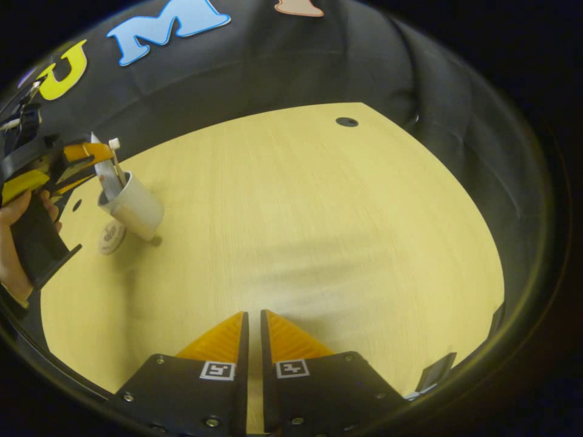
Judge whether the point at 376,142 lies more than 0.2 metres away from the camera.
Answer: yes
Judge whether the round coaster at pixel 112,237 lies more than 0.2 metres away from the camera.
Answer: yes
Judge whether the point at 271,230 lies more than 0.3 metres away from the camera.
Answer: no
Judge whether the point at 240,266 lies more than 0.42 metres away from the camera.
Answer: no
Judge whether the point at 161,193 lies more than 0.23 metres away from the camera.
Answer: yes
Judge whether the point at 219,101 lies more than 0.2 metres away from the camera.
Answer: yes
